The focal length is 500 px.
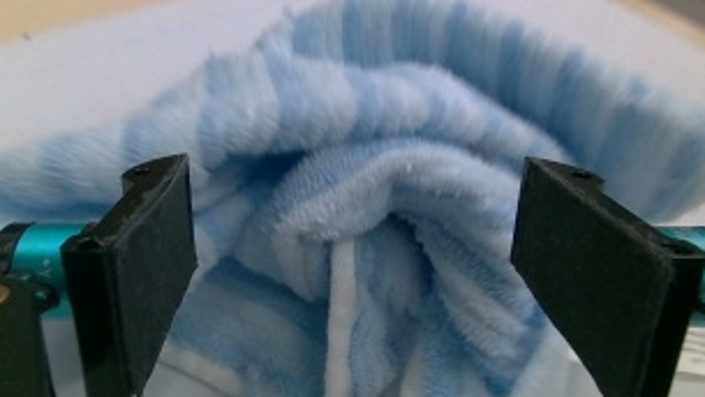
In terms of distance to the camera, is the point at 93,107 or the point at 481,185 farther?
the point at 93,107

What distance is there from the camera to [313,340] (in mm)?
148

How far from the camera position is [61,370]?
12.9cm

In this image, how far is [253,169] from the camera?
13.0 cm

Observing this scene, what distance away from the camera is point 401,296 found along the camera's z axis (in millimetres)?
143

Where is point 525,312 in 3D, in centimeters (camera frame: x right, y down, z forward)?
(3.9, 2.6, 12.1)

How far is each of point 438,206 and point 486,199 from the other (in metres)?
0.010

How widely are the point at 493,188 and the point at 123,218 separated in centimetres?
7.6

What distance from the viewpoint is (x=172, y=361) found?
0.140m

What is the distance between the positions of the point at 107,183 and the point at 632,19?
0.423 m

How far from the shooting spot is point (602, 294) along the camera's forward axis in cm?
8.0

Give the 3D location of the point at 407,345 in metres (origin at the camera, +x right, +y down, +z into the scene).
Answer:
(0.015, 0.041, 0.145)

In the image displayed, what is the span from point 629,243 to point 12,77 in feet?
0.719

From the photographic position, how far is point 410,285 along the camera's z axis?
143mm

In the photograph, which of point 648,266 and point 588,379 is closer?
point 648,266

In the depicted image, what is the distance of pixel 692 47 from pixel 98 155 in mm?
435

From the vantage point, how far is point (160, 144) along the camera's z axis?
0.104m

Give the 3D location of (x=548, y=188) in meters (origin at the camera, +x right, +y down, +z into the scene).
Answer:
(0.035, -0.002, 0.094)

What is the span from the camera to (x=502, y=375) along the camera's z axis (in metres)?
0.132

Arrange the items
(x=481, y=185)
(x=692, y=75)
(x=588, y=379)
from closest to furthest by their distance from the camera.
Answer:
(x=481, y=185) → (x=588, y=379) → (x=692, y=75)

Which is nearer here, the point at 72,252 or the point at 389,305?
the point at 72,252

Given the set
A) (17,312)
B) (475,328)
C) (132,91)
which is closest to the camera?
(17,312)

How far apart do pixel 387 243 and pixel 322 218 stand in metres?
0.025
